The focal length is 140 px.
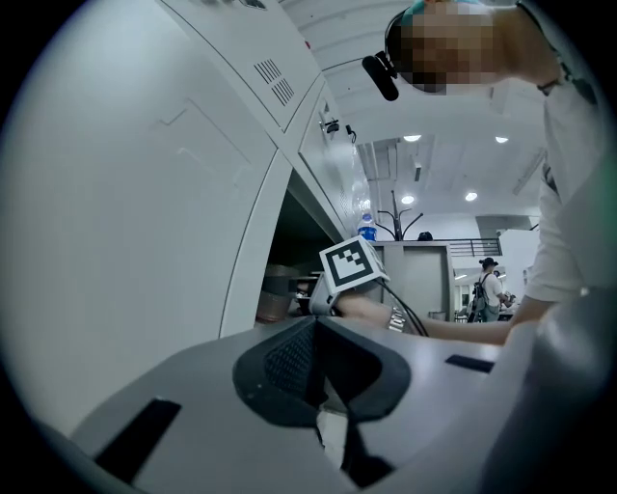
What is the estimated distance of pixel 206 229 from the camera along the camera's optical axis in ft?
0.253

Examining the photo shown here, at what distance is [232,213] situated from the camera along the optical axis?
0.094 meters

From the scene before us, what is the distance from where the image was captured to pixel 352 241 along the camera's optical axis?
0.199 metres

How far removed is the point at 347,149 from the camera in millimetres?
450

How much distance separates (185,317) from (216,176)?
0.290 ft

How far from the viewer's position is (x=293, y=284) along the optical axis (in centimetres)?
21.3

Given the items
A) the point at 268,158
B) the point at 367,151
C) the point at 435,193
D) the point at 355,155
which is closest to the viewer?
the point at 268,158

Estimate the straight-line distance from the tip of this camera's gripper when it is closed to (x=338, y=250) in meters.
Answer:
0.108

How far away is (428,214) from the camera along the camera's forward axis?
16.791 ft

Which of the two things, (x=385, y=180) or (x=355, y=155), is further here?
(x=385, y=180)

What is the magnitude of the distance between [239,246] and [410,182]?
583.6 centimetres

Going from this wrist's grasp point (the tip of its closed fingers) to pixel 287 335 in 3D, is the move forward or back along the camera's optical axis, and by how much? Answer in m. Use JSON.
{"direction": "back", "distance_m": 0.029}

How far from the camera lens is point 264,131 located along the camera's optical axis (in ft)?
0.382

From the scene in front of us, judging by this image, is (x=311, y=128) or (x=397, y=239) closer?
(x=311, y=128)

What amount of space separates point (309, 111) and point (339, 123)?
270 millimetres

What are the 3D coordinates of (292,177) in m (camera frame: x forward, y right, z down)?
(0.174, -0.022, -0.089)

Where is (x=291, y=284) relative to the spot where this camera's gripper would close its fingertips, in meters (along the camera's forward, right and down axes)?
(0.103, -0.035, 0.003)

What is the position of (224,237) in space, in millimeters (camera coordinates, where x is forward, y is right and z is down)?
(88, -56, -6)

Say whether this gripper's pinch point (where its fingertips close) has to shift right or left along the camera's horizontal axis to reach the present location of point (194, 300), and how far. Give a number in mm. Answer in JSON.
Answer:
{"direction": "left", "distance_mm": 74}

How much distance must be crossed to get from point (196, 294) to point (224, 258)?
0.029 metres

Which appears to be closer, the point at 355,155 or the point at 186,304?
the point at 186,304

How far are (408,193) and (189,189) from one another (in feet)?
20.383

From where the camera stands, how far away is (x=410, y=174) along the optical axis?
12.890 ft

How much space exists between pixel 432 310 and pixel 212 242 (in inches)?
14.86

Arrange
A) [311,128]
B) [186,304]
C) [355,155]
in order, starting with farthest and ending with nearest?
[355,155] > [311,128] > [186,304]

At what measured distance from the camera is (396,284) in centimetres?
28.1

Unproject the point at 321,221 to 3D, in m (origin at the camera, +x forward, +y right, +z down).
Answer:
(0.272, 0.022, -0.048)
